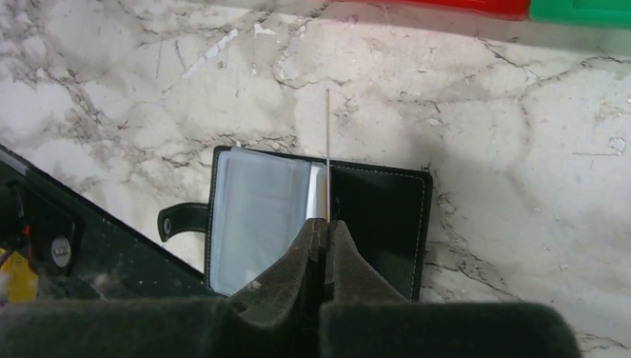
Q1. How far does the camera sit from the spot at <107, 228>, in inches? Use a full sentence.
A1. Measured from the camera, the spot at <107, 228> is 14.4 inches away.

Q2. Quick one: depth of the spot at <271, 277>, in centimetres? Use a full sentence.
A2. The camera is separated from the spot at <271, 277> by 9.3 centimetres.

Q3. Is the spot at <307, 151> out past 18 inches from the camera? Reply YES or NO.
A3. NO.

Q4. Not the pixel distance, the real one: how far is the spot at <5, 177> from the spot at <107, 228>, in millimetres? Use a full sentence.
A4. The vector from the spot at <5, 177> to the spot at <107, 228> has a length of 168 millimetres.

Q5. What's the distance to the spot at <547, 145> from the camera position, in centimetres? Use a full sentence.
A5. The z-distance from the camera to the spot at <547, 145> is 18.4 centimetres.

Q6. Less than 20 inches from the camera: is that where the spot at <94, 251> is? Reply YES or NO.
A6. YES.

